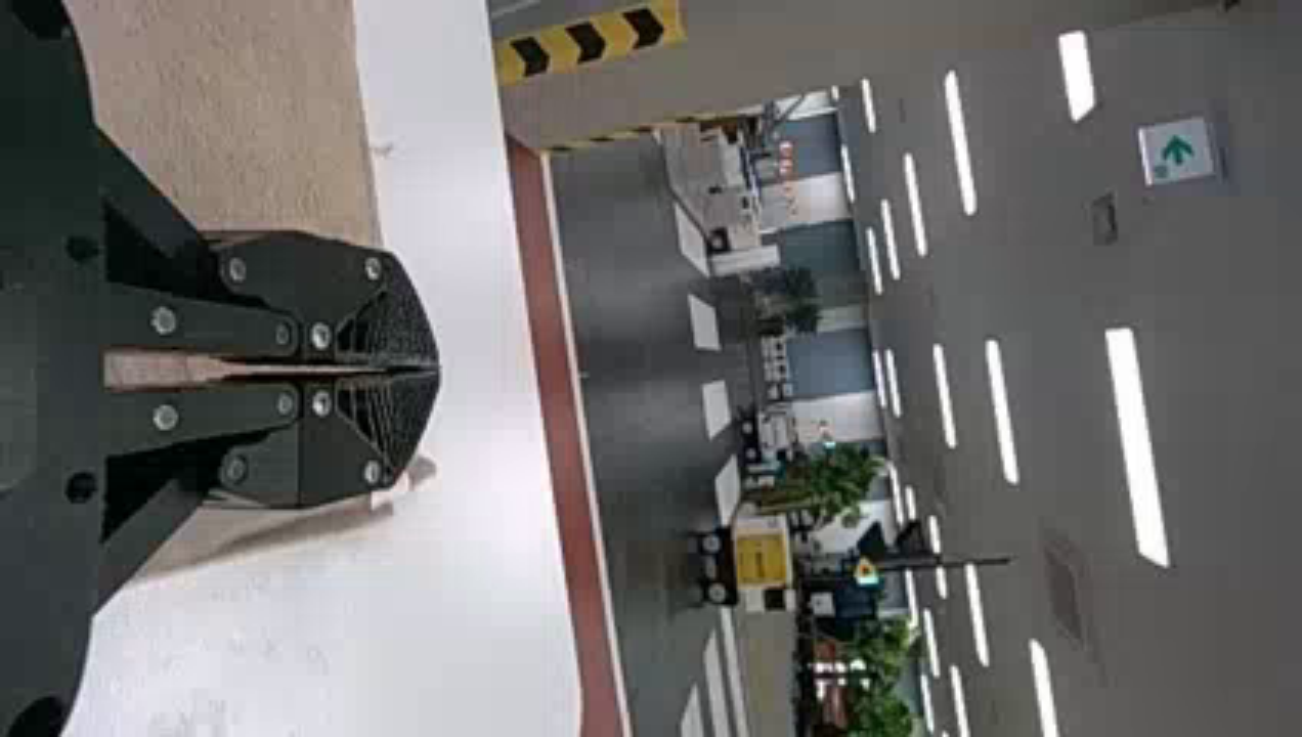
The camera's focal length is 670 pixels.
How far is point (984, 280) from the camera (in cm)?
586.3
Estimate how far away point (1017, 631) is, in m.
6.295
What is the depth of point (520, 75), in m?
2.172
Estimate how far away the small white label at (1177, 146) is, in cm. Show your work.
Physical size ≈ 21.4 cm
Opposite edges: (1173, 124), (1183, 179)
Size in the image = √((1183 - 1173)² + (179 - 124)²) = 56 px
Distance = focal length · physical size / size in the image = 670 · 21.4 / 56 = 256.0 cm
